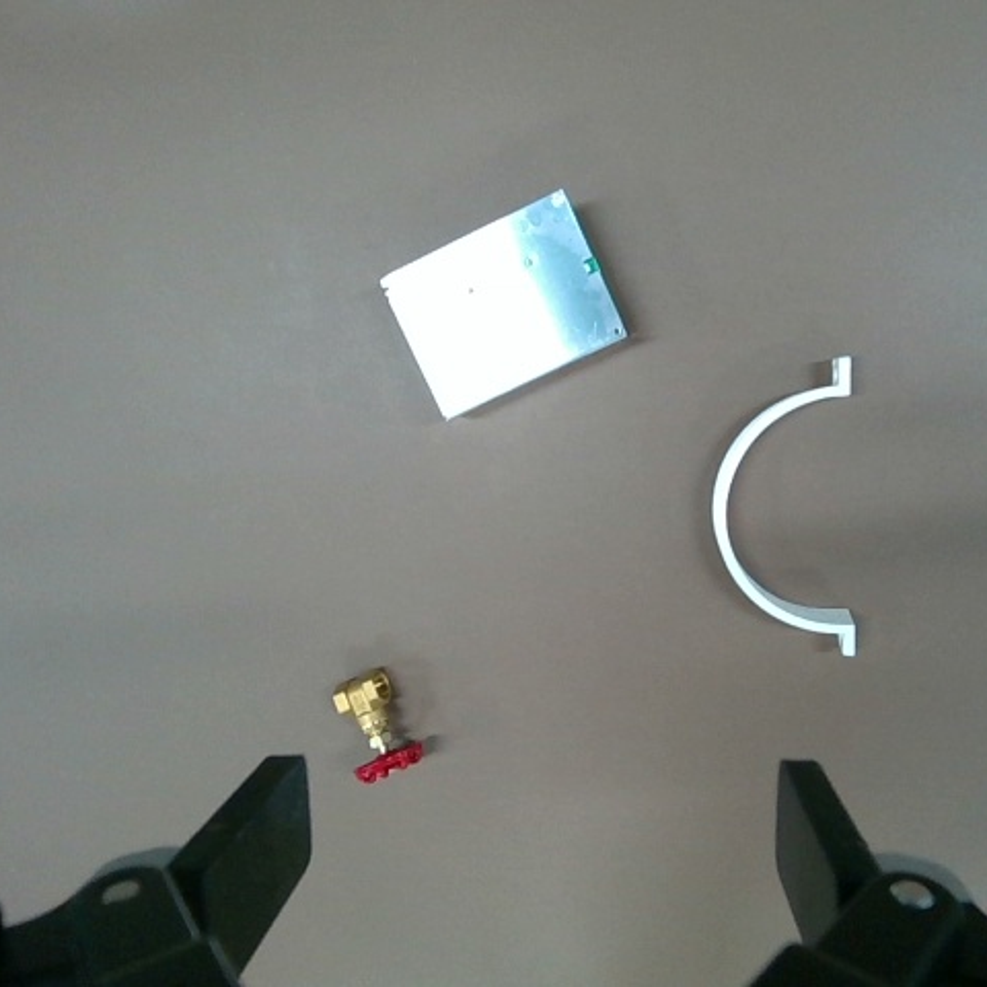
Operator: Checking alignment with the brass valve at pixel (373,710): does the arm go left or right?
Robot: Left.
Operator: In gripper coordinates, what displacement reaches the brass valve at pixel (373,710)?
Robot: Left 14.9cm, then down 12.4cm, then forward 40.1cm.
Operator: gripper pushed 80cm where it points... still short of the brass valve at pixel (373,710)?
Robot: Nope.
